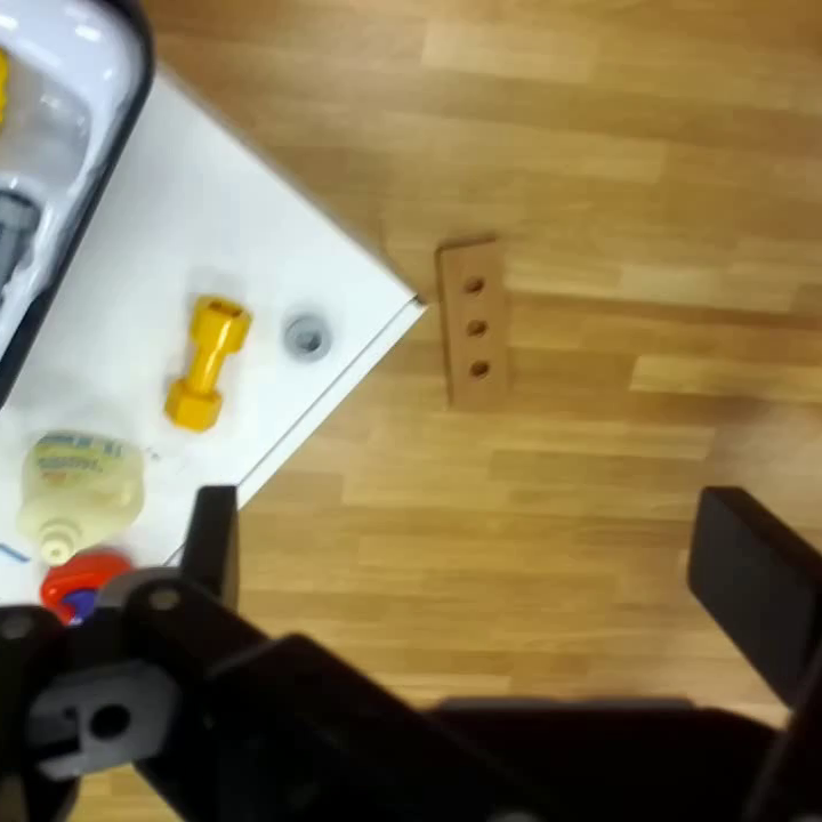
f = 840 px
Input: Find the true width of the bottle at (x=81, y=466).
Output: about 5.5 cm
